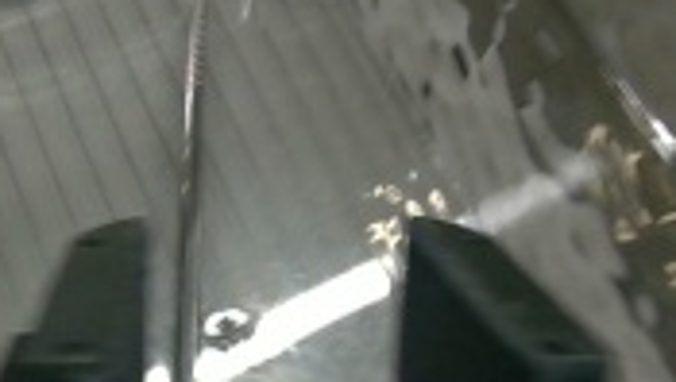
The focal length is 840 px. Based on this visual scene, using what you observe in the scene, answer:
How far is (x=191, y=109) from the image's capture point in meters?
0.233

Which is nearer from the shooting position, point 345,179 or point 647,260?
point 647,260

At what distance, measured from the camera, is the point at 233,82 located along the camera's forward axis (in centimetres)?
23.9

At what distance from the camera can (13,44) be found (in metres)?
0.232

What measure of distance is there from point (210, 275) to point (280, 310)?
20mm

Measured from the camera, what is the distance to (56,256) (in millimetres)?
208

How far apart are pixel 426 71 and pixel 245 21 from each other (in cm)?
5.7

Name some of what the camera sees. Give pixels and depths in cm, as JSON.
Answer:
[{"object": "thin metal chopstick", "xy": [191, 345], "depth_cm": 20.5}]

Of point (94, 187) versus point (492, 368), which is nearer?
point (492, 368)

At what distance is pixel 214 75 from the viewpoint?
239 millimetres

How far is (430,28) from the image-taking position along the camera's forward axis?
22.0cm

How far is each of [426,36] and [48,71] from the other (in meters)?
0.104

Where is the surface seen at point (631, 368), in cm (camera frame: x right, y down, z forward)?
(6.3, 3.9, 19.5)

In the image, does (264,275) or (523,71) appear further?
(264,275)

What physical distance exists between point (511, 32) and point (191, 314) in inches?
3.94

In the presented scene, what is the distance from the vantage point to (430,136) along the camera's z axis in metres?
0.240

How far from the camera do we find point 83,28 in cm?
23.8

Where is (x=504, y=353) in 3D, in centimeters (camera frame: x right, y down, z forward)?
(1.5, 1.5, 8.1)
